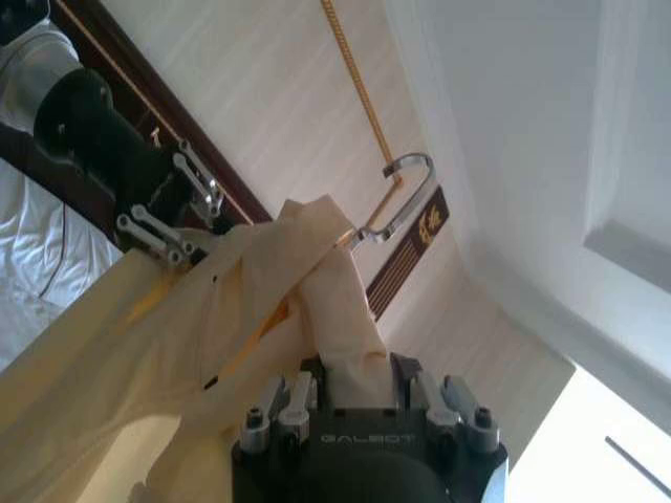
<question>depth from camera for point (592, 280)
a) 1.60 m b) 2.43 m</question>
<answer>b</answer>
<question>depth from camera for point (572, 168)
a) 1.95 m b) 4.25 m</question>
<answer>a</answer>
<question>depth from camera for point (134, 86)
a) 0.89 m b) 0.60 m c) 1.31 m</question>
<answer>c</answer>
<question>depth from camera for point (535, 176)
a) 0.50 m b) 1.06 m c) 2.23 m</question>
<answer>c</answer>
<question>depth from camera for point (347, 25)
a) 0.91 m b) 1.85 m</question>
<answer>b</answer>
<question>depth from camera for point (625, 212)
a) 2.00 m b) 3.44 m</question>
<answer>a</answer>
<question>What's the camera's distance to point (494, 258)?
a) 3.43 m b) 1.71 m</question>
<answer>a</answer>
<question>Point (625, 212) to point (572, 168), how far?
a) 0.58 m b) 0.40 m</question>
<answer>b</answer>
